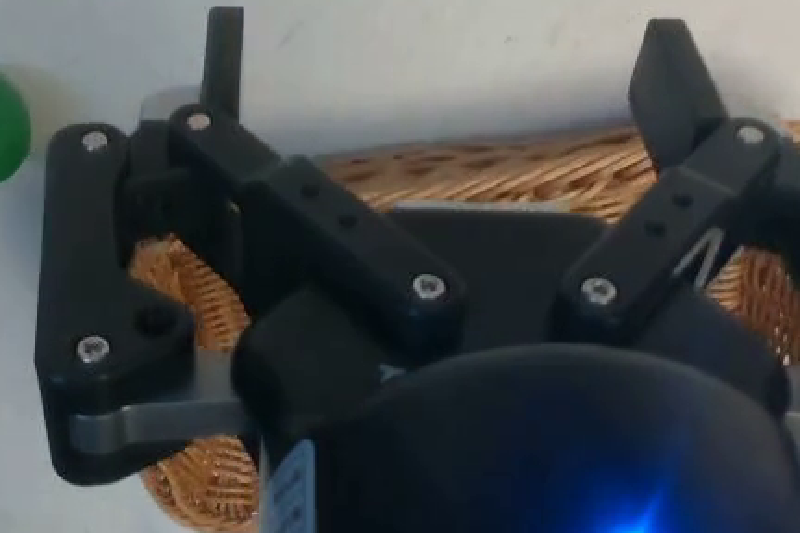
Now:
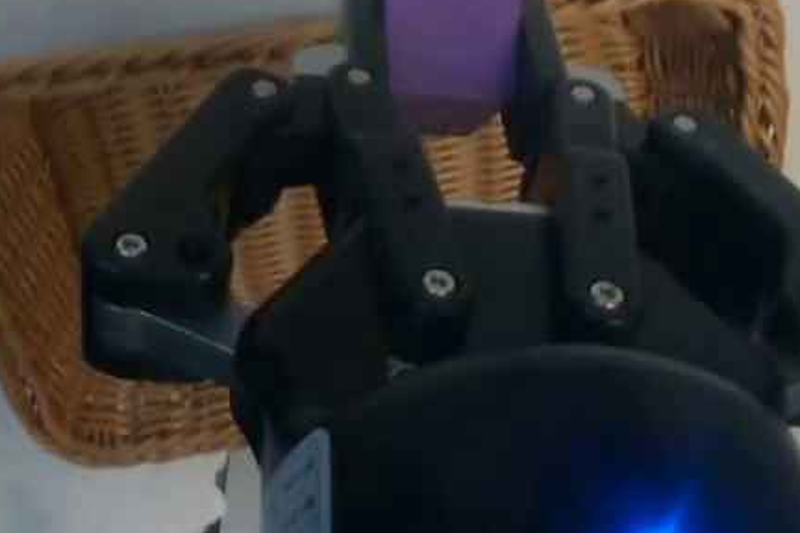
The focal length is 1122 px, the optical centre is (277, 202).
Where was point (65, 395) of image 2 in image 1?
[193, 473]
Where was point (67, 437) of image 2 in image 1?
[196, 513]
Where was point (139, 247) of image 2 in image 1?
moved
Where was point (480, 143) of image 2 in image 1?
hidden
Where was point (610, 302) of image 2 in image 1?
moved
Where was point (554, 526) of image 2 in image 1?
on the gripper
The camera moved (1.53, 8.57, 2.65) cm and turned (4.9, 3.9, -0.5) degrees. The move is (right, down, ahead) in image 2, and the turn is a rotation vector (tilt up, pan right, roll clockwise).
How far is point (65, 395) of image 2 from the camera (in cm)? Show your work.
Match in image 1: (193, 473)
Lens distortion: small
Corrected for the turn = (193, 473) rotated by (-4.9, -3.9, 0.5) degrees = (110, 578)
Disparity in y = 578 − 395 = 183 px
Pixels from centre = 578 − 202 = 376 px
Depth = (focal length × move down − pixels from centre × move ahead) / disparity = (1122 × 8.57 − 376 × 2.65) / 183 = (9615.54 − 996.4) / 183 = 8619.14 / 183 = 47.1 cm
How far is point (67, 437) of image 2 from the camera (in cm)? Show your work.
Match in image 1: (196, 513)
Lens distortion: small
Corrected for the turn = (196, 513) rotated by (-4.9, -3.9, 0.5) degrees = (112, 621)
Disparity in y = 621 − 437 = 184 px
Pixels from centre = 621 − 202 = 419 px
Depth = (focal length × move down − pixels from centre × move ahead) / disparity = (1122 × 8.57 − 419 × 2.65) / 184 = (9615.54 − 1110.35) / 184 = 8505.19 / 184 = 46.2 cm
